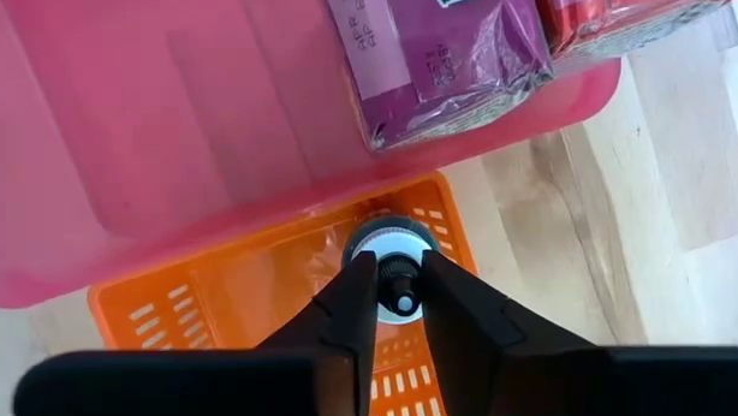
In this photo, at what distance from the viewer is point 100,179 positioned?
0.21 meters

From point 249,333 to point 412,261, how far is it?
147 mm

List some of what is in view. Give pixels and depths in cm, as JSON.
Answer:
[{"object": "small white-and-dark bottle", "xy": [396, 257], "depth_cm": 10.6}]

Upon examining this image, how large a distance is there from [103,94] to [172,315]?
0.12 m

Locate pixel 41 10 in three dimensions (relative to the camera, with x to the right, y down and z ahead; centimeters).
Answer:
(-16.6, -10.0, 19.6)

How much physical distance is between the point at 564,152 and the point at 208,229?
0.19 meters

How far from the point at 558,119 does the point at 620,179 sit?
0.162 ft

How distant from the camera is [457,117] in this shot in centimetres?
8.6

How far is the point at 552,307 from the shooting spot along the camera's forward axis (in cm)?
21.8

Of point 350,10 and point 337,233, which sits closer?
point 350,10

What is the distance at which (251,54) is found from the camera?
0.20 metres

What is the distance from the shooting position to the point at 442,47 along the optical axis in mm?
78

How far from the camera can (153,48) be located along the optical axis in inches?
7.80

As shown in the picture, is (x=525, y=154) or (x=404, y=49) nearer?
(x=404, y=49)

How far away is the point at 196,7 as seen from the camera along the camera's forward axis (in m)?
0.20

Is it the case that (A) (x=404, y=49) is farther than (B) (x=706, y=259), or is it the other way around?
(B) (x=706, y=259)

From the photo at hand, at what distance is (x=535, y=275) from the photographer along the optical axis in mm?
215

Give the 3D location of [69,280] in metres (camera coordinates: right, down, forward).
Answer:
(-0.166, 0.040, 0.215)
